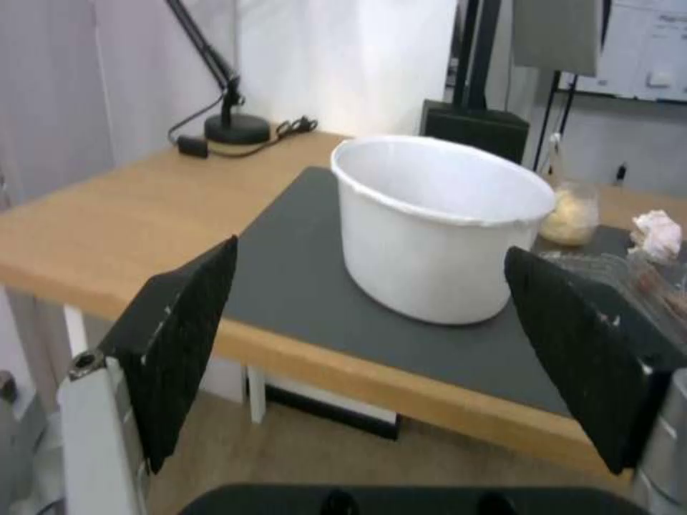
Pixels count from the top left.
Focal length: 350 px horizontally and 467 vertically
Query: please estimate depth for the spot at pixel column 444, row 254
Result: 0.286 m
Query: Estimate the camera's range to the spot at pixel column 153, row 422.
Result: 0.078 m
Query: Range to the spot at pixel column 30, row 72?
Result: 0.706 m
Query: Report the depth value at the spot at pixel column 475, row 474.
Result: 1.098 m
